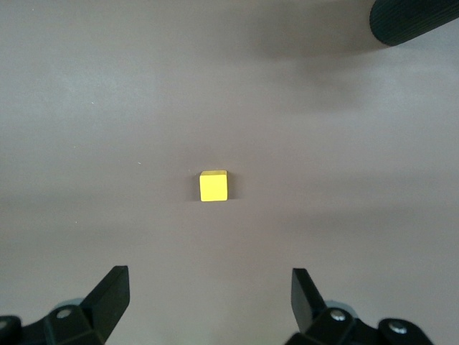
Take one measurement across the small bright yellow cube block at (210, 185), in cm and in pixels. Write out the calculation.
Actual span ≈ 4.9 cm
Edges: (200, 186), (227, 185)
Span in pixels = √((227 − 200)² + (186 − 185)²) = 27 px
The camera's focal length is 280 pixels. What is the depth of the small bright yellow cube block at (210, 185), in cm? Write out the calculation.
Distance from the camera = focal length × actual span ÷ span in pixels = 280 × 4.9 ÷ 27 = 50.8 cm
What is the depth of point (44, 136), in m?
0.547
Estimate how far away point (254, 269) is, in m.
0.603
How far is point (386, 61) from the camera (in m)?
0.521
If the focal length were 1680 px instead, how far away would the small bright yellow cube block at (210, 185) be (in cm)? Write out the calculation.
Distance from the camera = focal length × actual span ÷ span in pixels = 1680 × 4.9 ÷ 27 = 304.9 cm
